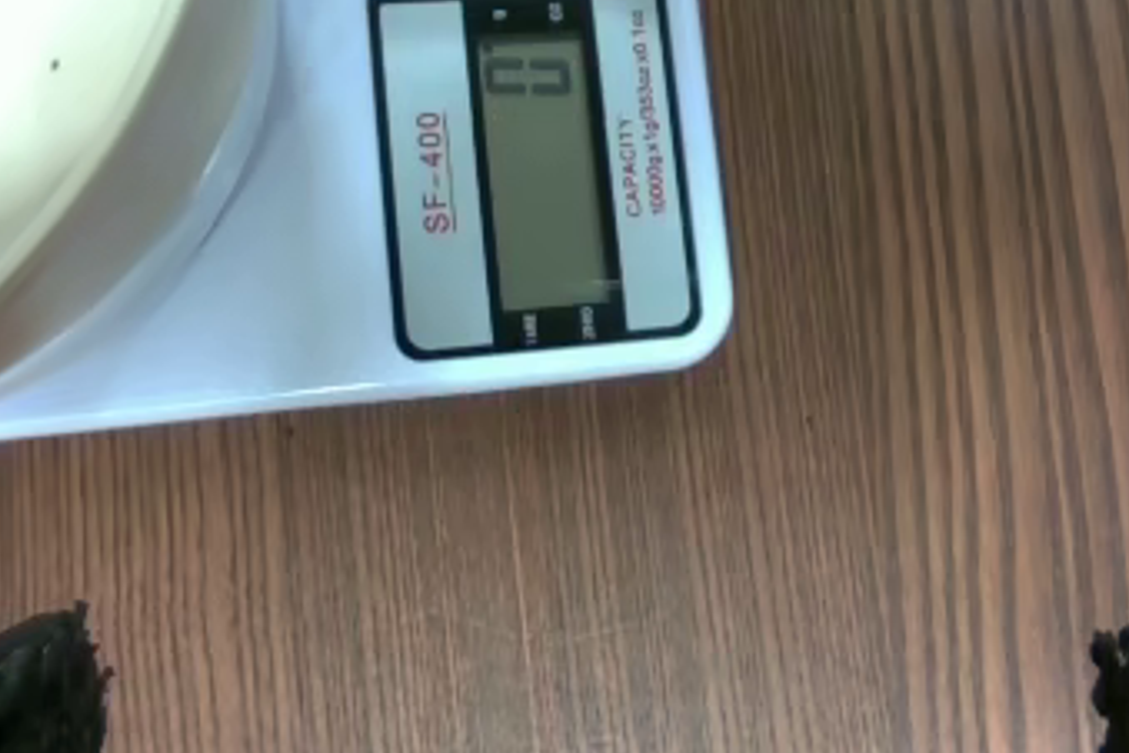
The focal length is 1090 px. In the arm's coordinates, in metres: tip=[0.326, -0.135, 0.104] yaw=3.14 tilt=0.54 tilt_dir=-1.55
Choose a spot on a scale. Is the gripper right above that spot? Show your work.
Scale: at (451, 238)
Spot straight below the gripper: (634, 515)
Offset right in the image ≈ -0.034 m
Offset up in the image ≈ 0.052 m
Image right, in the arm's axes = (cos(yaw), sin(yaw)) = (cos(3.14), sin(3.14)) = (-1.000, 0.002)
Image up, in the arm's axes = (-sin(yaw), cos(yaw)) = (-0.002, -1.000)
Move = offset right · image right + offset up · image up = -0.034 · (-1.000, 0.002) + 0.052 · (-0.002, -1.000) = (0.034, -0.052) m
Goal = tip + move = (0.326, -0.135) + (0.034, -0.052) = (0.360, -0.187) m
Length of the move = √(0.034² + (-0.052)²) = 0.062 m
Lined up (within 0.02 m)? 0.062 ≥ 0.02, so no
